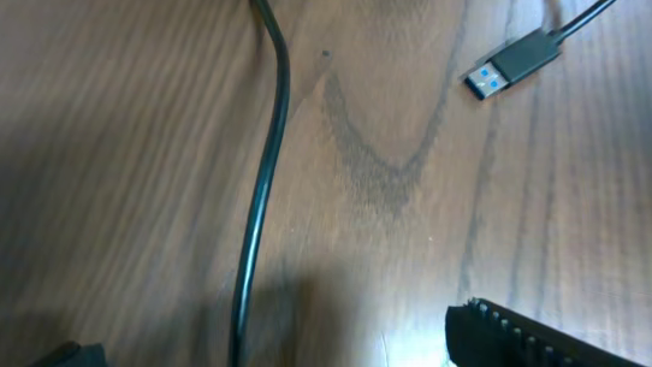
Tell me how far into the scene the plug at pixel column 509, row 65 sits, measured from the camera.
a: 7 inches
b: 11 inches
a: 7 inches

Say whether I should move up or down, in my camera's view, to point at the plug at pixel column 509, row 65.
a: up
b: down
a: up

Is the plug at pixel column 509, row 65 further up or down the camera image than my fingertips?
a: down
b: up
b: up

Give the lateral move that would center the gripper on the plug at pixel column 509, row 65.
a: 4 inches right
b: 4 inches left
a: 4 inches right

